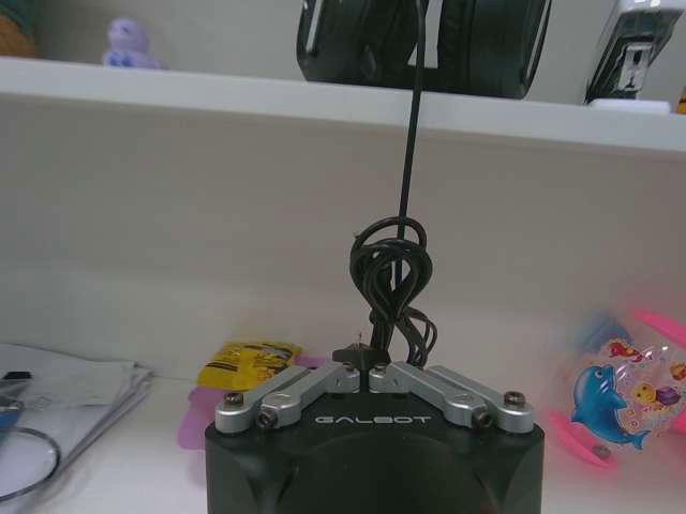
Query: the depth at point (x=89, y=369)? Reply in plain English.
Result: In this image, the depth of point (x=89, y=369) is roughly 20 in.
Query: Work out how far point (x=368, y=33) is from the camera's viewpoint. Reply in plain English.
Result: In camera coordinates, point (x=368, y=33) has a depth of 9 in.
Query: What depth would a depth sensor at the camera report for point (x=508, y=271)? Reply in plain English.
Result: From the lens, point (x=508, y=271) is about 19 in away.
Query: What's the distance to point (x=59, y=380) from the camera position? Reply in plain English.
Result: The photo places point (x=59, y=380) at a depth of 19 in.
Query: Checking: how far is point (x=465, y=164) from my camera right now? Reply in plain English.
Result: Point (x=465, y=164) appears at a camera distance of 18 in.
